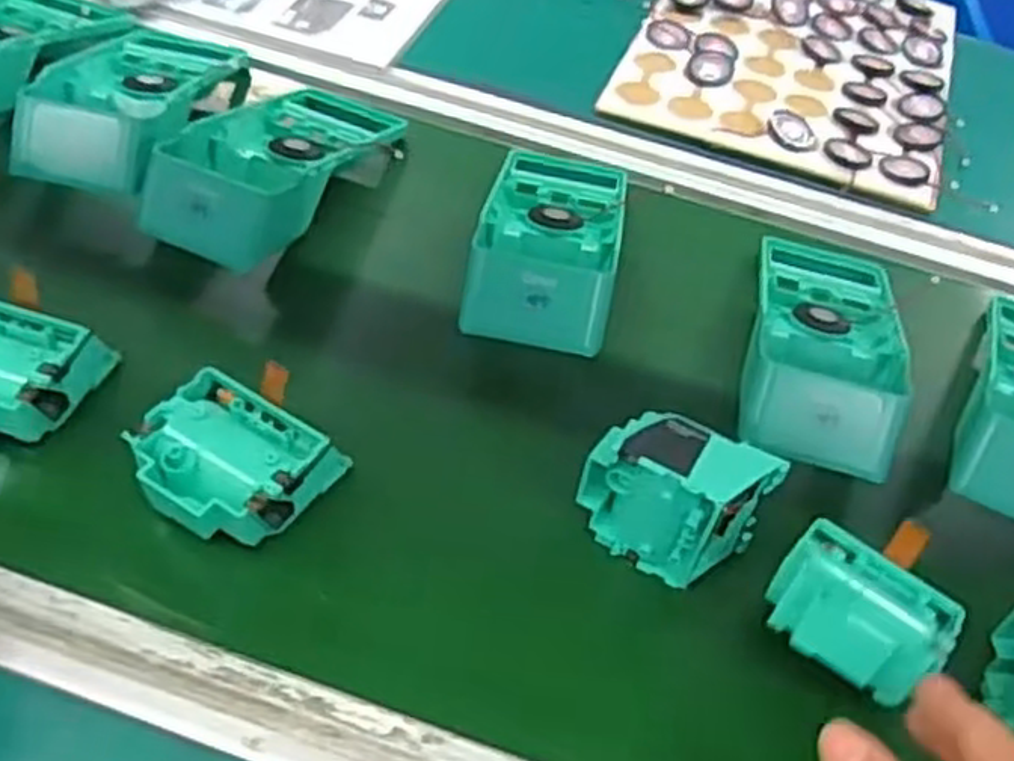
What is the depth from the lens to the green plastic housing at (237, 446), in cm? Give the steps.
Edges: (165, 398), (292, 525)
Real span parallel to the image plane ≈ 8.3 cm
Apparent span = sqrt((292 - 165)^2 + (525 - 398)^2) = 180 px
Focal length ≈ 1000 px
Distance = focal length * real span / apparent span = 1000 * 8.3 / 180 = 46.1 cm
